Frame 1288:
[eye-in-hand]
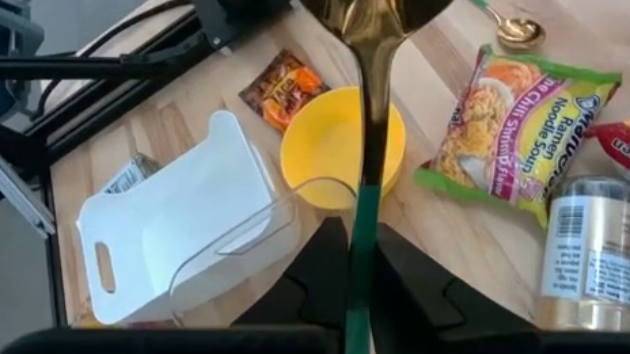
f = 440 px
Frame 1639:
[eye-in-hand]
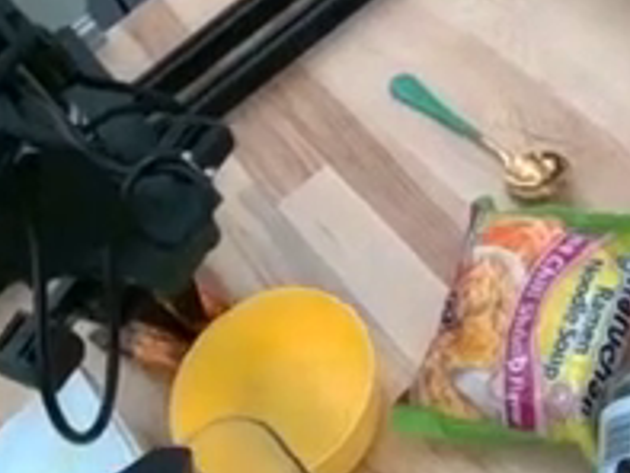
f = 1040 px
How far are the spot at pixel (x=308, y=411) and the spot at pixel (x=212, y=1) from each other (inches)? 16 inches
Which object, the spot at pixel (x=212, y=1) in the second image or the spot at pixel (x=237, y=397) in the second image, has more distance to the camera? the spot at pixel (x=212, y=1) in the second image
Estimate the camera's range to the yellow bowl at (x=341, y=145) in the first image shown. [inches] 17 inches
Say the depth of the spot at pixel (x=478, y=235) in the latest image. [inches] 22 inches
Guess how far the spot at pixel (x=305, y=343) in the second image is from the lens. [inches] 23 inches
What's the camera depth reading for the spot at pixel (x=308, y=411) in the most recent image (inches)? 22 inches
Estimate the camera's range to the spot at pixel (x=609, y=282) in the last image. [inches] 20 inches
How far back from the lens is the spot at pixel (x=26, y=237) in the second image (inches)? 18 inches
